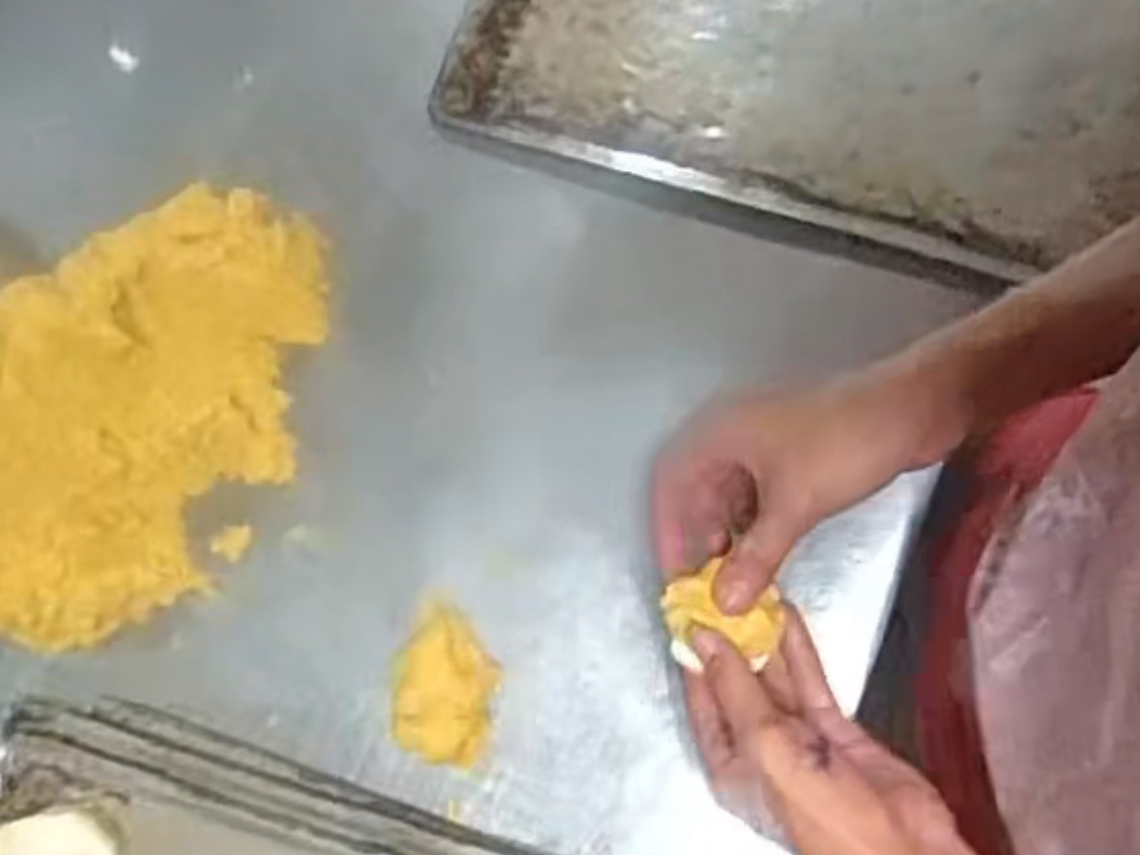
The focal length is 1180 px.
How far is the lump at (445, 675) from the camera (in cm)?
60.6
